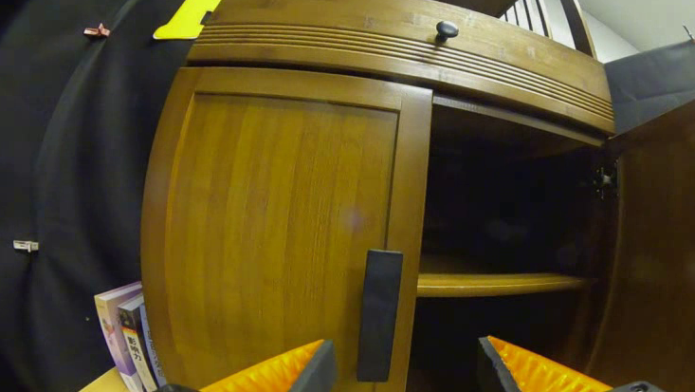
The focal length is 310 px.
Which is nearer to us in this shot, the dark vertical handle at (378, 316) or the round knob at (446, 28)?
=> the dark vertical handle
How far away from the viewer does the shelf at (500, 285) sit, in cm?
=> ~31.6 cm
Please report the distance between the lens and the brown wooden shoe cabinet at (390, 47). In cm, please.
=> ~29.4 cm
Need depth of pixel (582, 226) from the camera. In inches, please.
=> ~14.1 in
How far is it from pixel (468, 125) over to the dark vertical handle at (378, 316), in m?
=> ~0.287 m
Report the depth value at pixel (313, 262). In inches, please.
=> ~10.9 in
